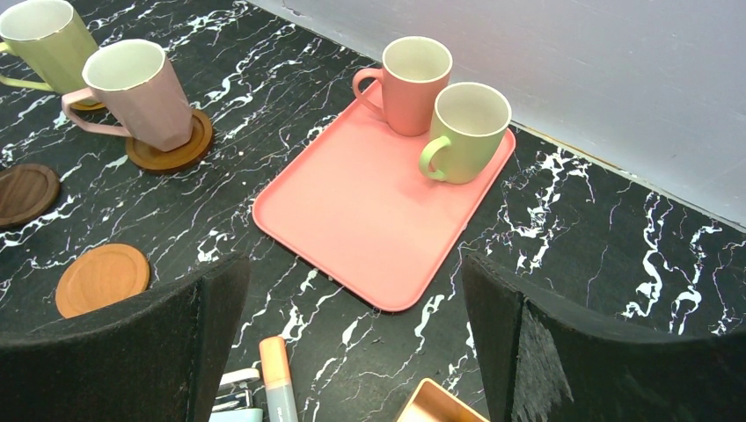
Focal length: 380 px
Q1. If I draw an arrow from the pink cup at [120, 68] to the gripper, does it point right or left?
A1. right

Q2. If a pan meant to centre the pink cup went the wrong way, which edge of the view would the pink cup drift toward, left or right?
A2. left

